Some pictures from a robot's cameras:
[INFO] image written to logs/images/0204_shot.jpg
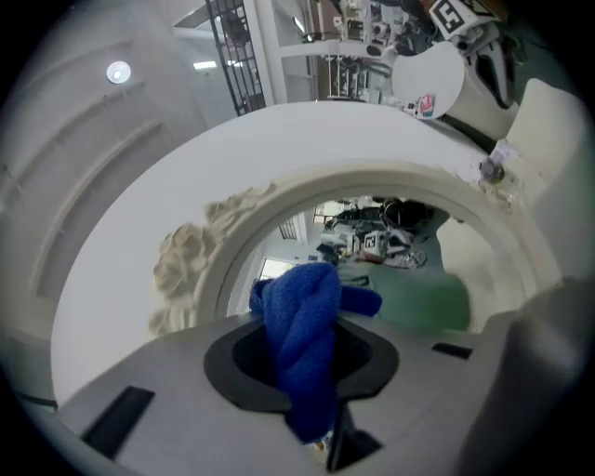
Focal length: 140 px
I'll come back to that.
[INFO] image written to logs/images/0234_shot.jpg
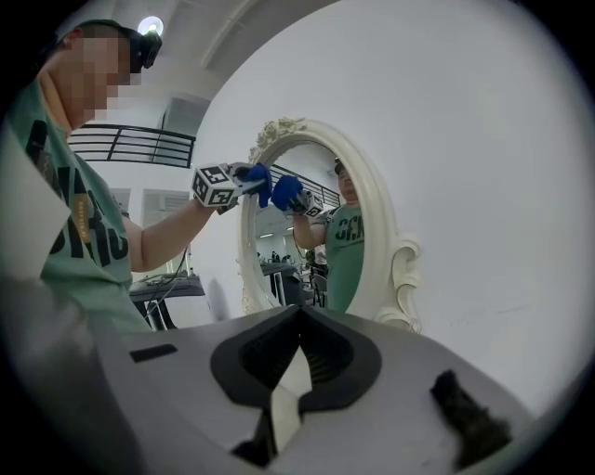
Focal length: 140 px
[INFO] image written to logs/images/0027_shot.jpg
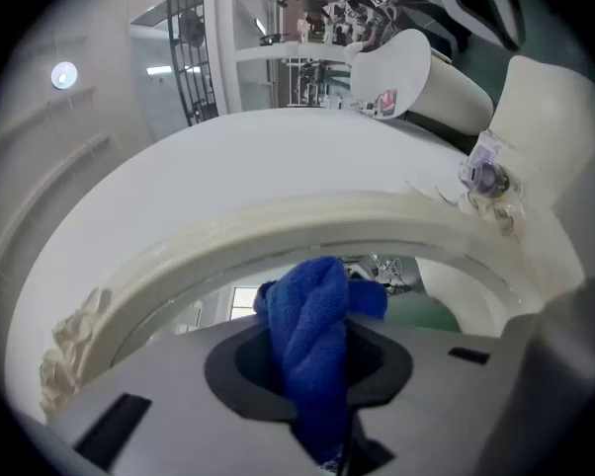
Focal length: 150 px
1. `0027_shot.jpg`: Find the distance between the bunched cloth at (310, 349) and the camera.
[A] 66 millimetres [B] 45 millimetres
[A]
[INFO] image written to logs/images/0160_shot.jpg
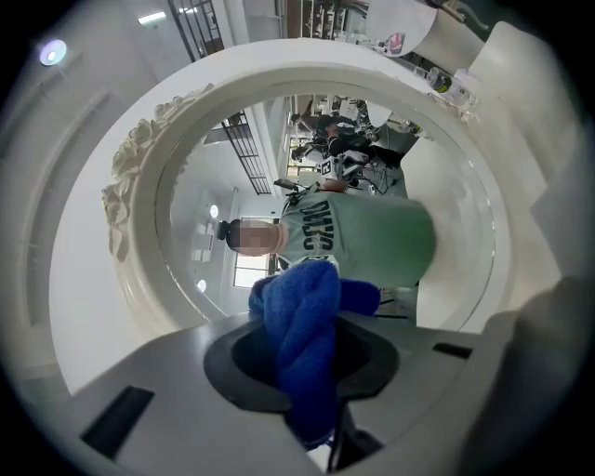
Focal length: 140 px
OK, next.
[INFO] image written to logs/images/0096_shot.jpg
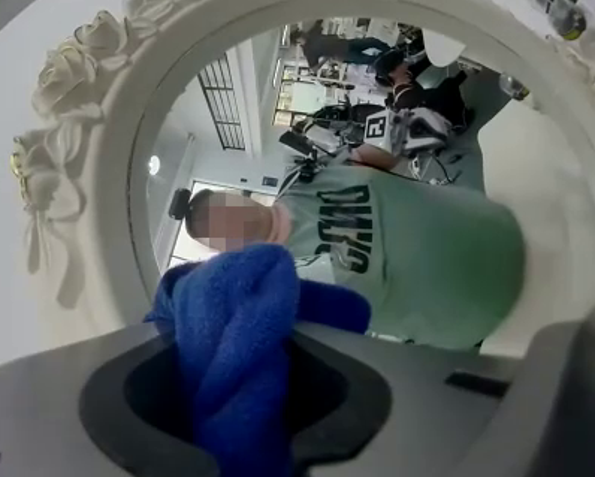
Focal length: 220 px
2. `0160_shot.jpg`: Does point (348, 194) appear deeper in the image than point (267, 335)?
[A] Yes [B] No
[A]
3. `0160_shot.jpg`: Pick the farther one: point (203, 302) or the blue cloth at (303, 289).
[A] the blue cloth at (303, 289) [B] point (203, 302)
[B]
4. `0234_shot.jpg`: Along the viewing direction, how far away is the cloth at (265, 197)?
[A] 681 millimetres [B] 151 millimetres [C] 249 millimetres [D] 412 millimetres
[D]
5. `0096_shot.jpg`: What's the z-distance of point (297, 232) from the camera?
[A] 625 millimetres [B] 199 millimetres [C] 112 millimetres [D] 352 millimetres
[A]
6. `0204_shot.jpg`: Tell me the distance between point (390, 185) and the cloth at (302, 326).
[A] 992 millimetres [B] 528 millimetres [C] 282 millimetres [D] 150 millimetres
[C]
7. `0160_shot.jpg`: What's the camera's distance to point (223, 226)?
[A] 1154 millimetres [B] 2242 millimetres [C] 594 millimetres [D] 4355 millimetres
[C]
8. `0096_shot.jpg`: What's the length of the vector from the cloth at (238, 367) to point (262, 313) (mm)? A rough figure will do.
21 millimetres
